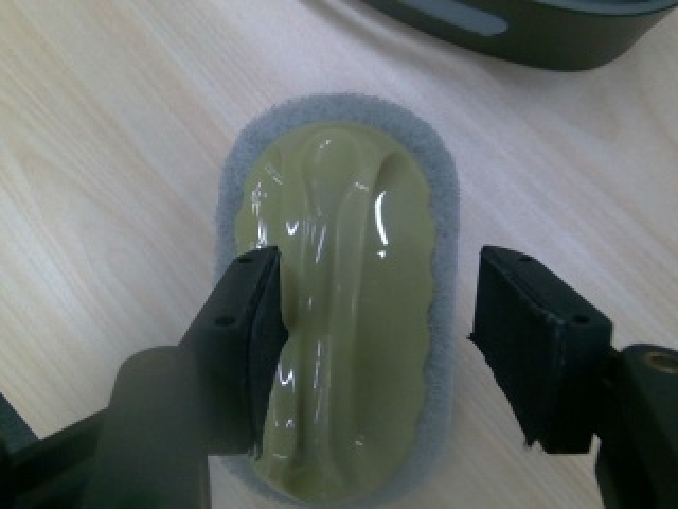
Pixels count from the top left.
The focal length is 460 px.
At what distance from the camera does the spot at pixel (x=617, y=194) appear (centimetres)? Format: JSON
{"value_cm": 16.2}
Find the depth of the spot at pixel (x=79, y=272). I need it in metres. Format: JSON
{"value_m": 0.179}
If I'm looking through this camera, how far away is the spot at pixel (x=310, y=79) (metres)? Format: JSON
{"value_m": 0.170}
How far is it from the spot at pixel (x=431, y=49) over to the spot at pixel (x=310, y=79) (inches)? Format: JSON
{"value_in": 1.8}
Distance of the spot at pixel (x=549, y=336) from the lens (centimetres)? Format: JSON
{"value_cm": 7.3}
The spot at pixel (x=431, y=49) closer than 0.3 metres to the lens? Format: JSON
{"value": true}
